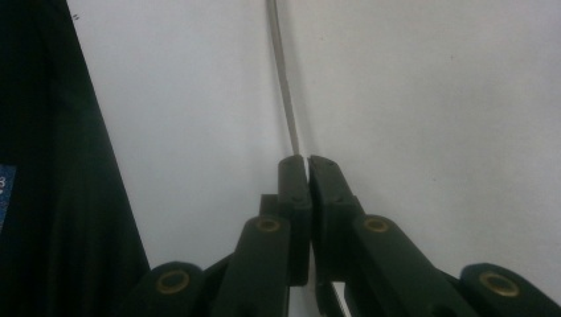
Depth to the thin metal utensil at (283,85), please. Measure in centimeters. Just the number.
12.7
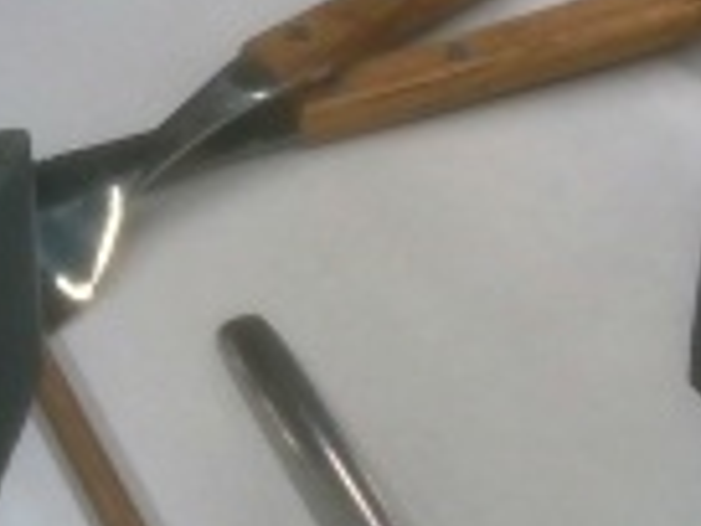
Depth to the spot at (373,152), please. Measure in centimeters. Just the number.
23.8
